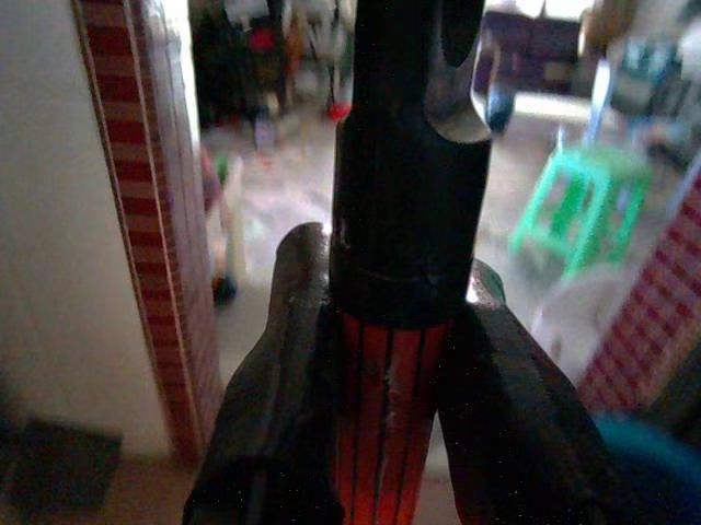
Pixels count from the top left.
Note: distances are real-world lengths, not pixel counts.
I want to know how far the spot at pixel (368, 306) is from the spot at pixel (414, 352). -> about 11 mm
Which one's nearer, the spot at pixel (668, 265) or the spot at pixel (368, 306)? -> the spot at pixel (368, 306)
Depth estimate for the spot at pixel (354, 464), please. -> about 88 mm
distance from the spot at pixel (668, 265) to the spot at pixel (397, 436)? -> about 984 mm
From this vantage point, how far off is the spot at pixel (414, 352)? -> about 70 mm
